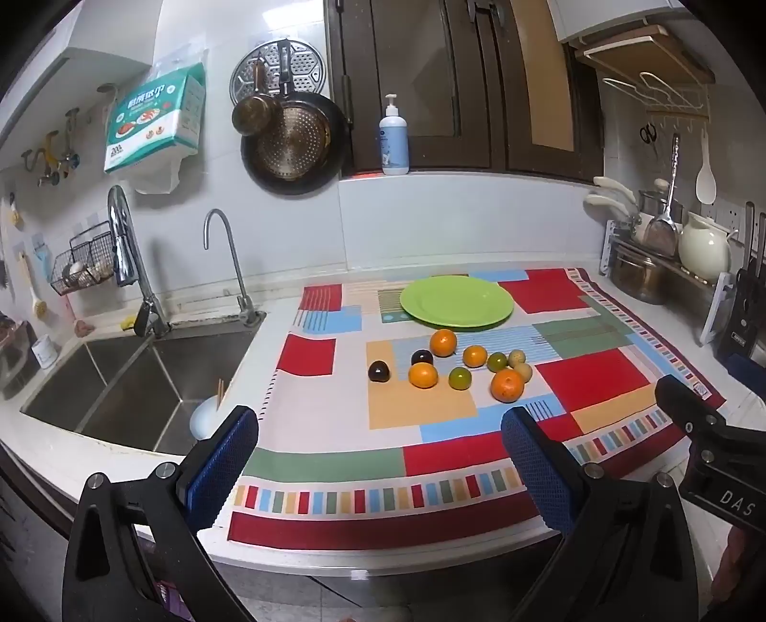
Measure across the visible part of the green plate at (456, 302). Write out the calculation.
Physical size ~ 22.0 cm
Opposite edges: (399, 302), (514, 302)
Size in the image = 514 - 399 = 115 px
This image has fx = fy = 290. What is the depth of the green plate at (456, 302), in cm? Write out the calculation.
Depth = focal length * physical size / size in the image = 290 * 22.0 / 115 = 55.5 cm
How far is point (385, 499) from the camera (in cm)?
23.7
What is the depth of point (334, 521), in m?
0.22
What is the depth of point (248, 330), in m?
0.57
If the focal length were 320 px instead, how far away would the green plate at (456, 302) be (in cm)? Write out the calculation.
Depth = focal length * physical size / size in the image = 320 * 22.0 / 115 = 61.2 cm
